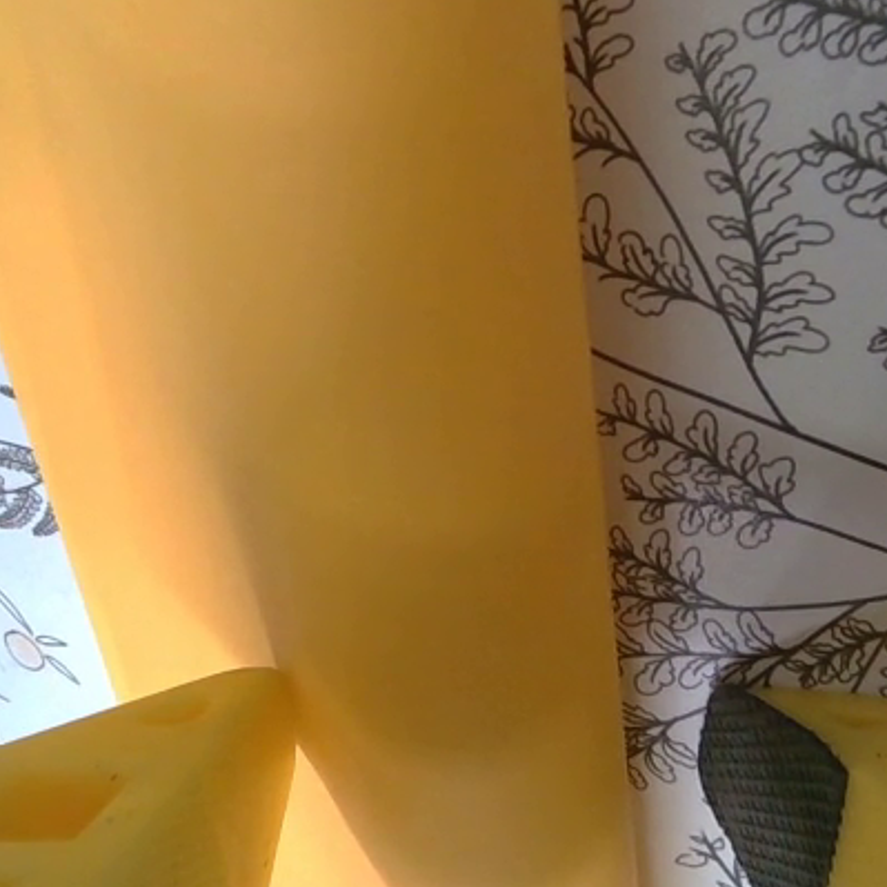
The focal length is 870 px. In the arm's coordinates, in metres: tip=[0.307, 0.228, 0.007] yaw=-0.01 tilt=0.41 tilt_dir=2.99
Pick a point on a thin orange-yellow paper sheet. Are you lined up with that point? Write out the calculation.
Thin orange-yellow paper sheet: at (241, 76)
Spot straight below the gripper: (528, 701)
Gap right in the image ~ -0.023 m
Gap up in the image ~ 0.065 m
Image right, in the arm's axes = (cos(yaw), sin(yaw)) = (cos(-0.01), sin(-0.01)) = (1.000, -0.010)
Image up, in the arm's axes = (-sin(yaw), cos(yaw)) = (0.010, 1.000)
Move = gap right * image right + gap up * image up = -0.023 * (1.000, -0.010) + 0.065 * (0.010, 1.000) = (-0.022, 0.065) m
New position = tip + move = (0.307, 0.228) + (-0.022, 0.065) = (0.285, 0.293) m
Length of the move = sqrt((-0.022)**2 + 0.065**2) = 0.069 m
Lined up (within 0.02 m)? 0.069 >= 0.02, so no
